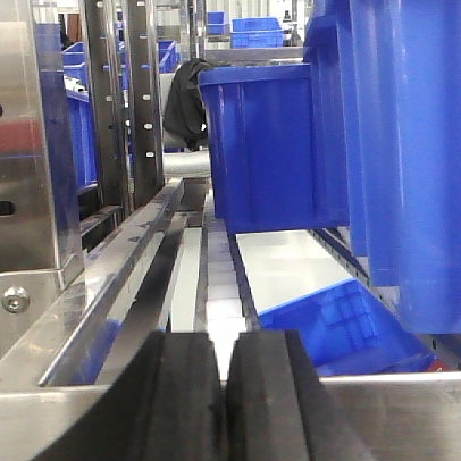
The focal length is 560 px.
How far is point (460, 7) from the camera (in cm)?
22.5
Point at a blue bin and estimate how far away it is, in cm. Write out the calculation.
Position in the image: (278, 178)
Edges: (268, 67), (281, 230)
Apparent span = sqrt((281 - 268)**2 + (230 - 67)**2) = 164 px
Actual span ~ 17.0 cm
Distance from the camera = focal length * actual span / apparent span = 560 * 17.0 / 164 = 58.0 cm
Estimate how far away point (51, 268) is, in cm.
30.0
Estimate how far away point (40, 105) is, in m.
0.276
